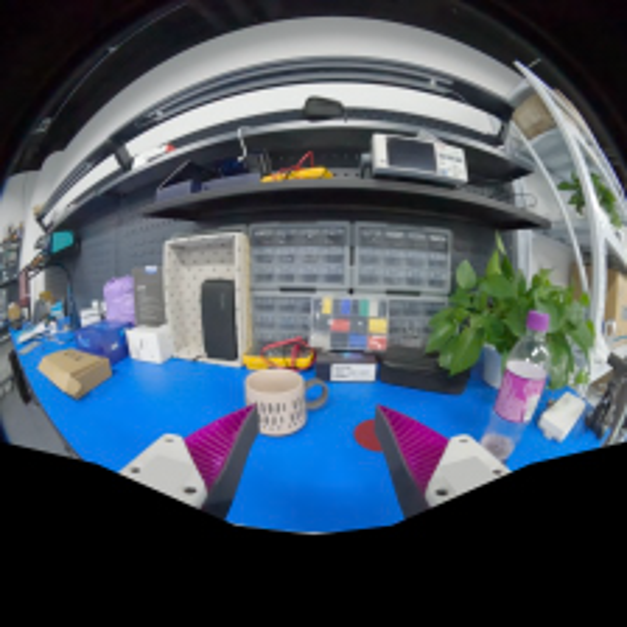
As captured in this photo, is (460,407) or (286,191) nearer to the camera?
(460,407)

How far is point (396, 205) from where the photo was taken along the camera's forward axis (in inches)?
25.60

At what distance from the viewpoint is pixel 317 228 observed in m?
0.61

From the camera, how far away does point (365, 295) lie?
63.7 centimetres

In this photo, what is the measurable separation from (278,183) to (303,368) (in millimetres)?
436

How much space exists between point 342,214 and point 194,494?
0.81m

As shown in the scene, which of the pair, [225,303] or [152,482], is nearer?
[152,482]

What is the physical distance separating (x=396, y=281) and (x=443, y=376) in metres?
0.28

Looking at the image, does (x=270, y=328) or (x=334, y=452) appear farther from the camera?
(x=270, y=328)

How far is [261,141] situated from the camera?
23.22 inches

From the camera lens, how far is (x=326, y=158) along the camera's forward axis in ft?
2.33

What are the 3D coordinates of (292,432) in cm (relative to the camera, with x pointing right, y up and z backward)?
(-3.5, -18.8, -35.1)

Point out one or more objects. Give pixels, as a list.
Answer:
- leafy plant (510, 303)

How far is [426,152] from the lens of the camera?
381 millimetres

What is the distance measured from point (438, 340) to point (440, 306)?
0.609 ft

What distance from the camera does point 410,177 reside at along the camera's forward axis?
0.44 m

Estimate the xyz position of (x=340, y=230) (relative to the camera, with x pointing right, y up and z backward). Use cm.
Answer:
(6.6, 21.1, -60.6)

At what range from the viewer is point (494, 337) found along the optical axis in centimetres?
35.7
